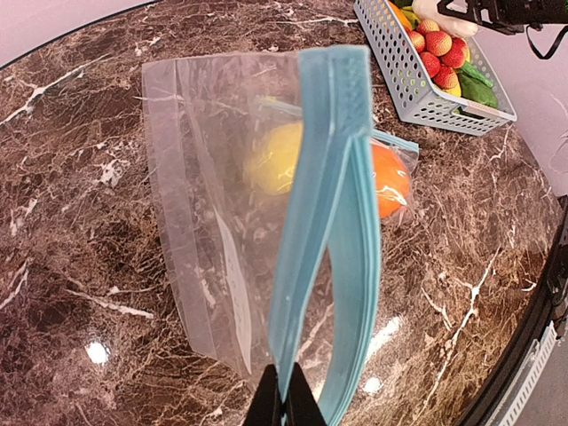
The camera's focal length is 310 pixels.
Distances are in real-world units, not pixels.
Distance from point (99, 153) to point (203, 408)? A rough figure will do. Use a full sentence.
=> Measured point to point, point (203, 408) and point (99, 153) are 10 inches apart.
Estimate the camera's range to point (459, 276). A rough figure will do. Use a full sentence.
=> Looking through the camera, point (459, 276) is about 13 inches away.
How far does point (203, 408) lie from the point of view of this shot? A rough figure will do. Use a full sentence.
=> As far as I can tell, point (203, 408) is 9 inches from the camera.
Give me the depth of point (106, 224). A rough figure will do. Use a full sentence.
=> The distance between the camera and point (106, 224) comes out to 10 inches.
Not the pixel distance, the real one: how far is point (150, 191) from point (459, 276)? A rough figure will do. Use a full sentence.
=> Point (150, 191) and point (459, 276) sit about 15 inches from each other.
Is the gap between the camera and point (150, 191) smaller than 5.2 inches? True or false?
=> false
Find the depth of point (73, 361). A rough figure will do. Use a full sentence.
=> The camera sees point (73, 361) at a depth of 8 inches.
